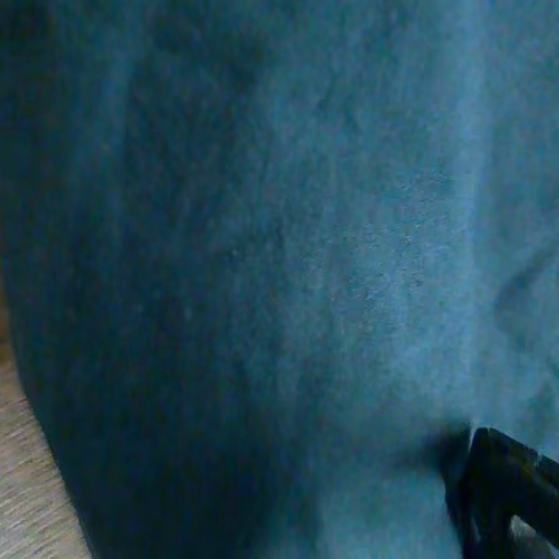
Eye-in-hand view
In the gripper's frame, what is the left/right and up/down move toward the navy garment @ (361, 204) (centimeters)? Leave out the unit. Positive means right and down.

(3.7, -3.1)

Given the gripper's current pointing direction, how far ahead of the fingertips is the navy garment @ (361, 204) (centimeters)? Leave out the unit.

6.1

